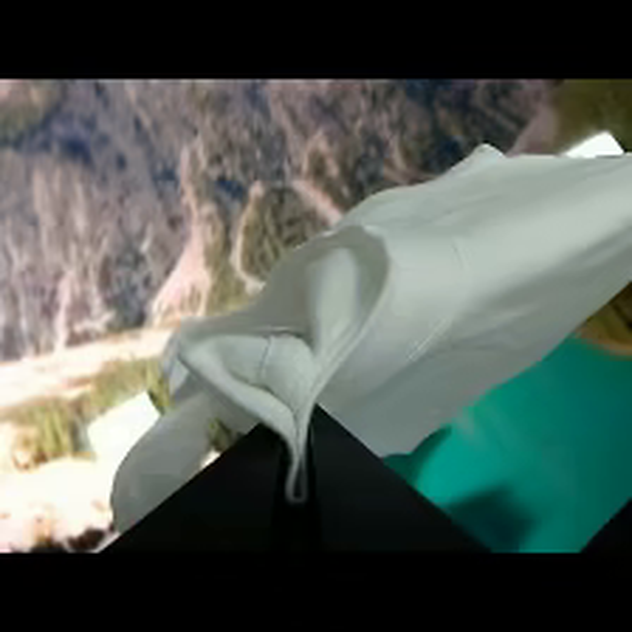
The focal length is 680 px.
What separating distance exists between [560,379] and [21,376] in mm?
549

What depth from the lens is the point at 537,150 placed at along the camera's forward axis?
82.6cm

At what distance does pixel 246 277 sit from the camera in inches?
25.95

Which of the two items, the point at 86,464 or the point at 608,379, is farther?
the point at 608,379

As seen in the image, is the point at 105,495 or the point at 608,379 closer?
the point at 105,495

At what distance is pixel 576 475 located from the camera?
0.708 metres

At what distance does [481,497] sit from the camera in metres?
0.663

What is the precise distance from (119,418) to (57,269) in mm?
147

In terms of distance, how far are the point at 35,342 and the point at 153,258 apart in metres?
0.131

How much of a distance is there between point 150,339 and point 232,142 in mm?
227

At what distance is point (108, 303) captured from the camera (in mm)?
610

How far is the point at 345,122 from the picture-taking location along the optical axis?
0.743 metres

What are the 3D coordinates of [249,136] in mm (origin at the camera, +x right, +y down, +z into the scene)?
(-47, -197, 700)

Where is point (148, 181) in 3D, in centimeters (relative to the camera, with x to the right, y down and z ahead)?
(-14.2, -14.0, 65.4)

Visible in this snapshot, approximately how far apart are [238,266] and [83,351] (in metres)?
0.167

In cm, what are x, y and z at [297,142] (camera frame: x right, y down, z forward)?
(0.3, -19.6, 71.8)

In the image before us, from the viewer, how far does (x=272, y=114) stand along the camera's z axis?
2.345ft

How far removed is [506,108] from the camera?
827 mm

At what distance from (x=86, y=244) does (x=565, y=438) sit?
526 millimetres

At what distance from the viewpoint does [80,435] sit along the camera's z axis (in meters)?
0.563
